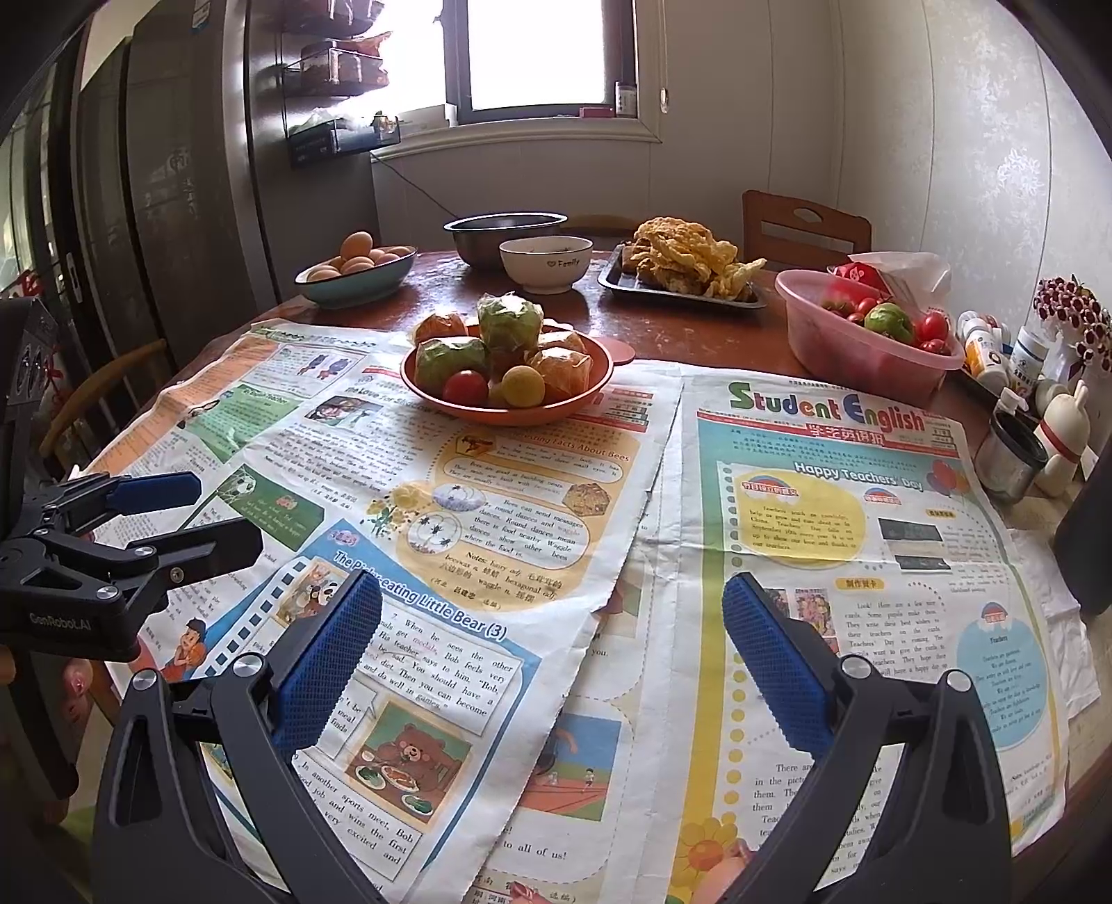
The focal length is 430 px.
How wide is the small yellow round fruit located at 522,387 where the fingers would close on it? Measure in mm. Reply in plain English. The breadth of the small yellow round fruit located at 522,387 is about 25mm.
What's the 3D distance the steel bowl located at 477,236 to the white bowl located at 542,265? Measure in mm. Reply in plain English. The actual distance between the steel bowl located at 477,236 and the white bowl located at 542,265 is close to 156mm.
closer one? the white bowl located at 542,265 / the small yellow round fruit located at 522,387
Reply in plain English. From the camera's viewpoint, the closer of the white bowl located at 542,265 and the small yellow round fruit located at 522,387 is the small yellow round fruit.
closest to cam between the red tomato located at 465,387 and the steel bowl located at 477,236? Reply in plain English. Of the red tomato located at 465,387 and the steel bowl located at 477,236, the lower depth value goes to the red tomato.
